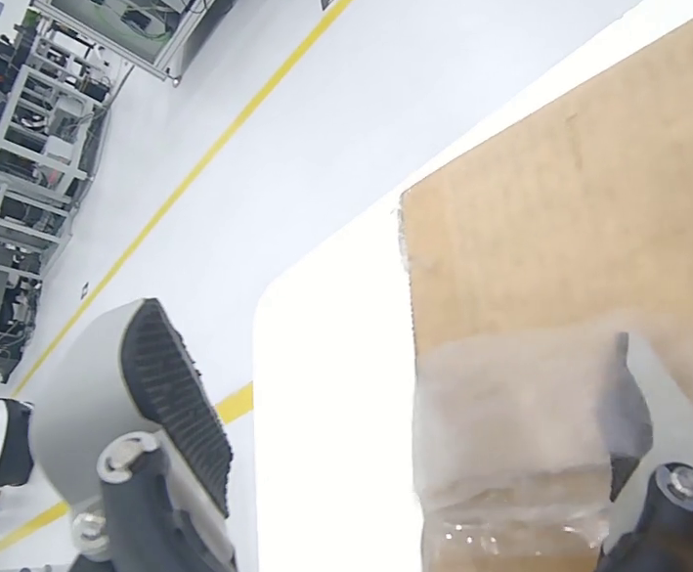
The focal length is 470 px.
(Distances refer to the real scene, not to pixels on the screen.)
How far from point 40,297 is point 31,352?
1.916ft

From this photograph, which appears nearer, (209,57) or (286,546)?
(286,546)

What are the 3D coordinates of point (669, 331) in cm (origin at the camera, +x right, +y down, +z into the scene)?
(8.1, 1.1, 10.7)

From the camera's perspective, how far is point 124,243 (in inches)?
124.22

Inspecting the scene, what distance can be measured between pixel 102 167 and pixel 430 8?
3502 mm

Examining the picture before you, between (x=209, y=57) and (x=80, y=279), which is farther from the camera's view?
(x=80, y=279)

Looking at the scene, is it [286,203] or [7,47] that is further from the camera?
[7,47]

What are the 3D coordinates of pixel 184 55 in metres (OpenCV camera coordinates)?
(-1.108, -1.581, 3.423)

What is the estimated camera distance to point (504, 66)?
1.24 m

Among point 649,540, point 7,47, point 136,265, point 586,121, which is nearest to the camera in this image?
point 649,540

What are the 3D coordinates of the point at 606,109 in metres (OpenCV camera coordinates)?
(0.081, -0.056, 0.139)

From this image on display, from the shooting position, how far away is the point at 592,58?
12.99 inches

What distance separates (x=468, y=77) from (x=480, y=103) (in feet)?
0.37

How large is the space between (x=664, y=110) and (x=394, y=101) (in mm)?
1522

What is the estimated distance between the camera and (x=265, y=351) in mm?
545

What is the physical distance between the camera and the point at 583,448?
107 millimetres

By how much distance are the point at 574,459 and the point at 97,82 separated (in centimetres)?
562.1

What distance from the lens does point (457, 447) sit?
0.14m

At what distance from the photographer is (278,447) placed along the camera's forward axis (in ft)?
1.57

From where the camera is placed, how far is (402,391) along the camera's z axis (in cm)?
37.7

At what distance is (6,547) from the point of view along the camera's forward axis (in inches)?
126.56

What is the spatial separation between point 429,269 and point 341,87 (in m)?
1.79

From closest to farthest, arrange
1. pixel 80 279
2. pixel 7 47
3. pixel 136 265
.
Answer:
pixel 136 265, pixel 80 279, pixel 7 47
